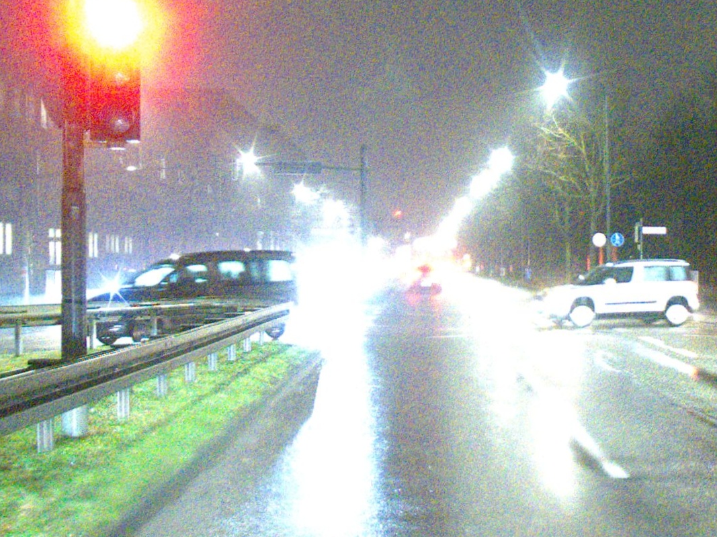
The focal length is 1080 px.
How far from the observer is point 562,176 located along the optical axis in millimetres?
56417

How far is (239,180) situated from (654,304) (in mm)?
23334

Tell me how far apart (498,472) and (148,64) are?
4201 mm

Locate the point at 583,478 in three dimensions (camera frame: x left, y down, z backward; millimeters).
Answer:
(-1710, 1524, -8150)

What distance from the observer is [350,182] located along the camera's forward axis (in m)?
42.2

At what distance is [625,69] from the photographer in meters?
53.9

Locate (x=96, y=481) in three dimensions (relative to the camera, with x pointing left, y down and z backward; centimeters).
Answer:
(170, 133, -728)

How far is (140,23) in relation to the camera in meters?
8.84

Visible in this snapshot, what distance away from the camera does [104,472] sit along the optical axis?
7121 mm

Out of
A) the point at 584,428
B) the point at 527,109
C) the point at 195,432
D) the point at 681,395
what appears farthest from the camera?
the point at 527,109

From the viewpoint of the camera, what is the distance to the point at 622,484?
7831 mm

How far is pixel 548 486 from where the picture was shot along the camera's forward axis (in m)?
7.82

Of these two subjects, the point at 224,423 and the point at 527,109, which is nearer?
the point at 224,423

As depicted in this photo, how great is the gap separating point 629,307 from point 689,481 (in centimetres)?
1918

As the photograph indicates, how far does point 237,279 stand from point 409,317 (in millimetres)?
20152

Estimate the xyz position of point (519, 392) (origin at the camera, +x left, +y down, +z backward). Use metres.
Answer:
(-2.02, 1.49, -13.54)

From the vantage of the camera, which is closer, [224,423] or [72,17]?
[72,17]

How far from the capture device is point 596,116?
55362mm

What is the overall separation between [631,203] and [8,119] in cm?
3701

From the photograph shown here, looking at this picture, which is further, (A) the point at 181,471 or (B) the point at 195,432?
(B) the point at 195,432

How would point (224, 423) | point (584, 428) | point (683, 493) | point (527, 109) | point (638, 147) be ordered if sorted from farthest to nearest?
point (527, 109) → point (638, 147) → point (584, 428) → point (224, 423) → point (683, 493)

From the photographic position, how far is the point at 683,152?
73079 millimetres

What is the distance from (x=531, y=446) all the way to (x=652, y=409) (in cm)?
282
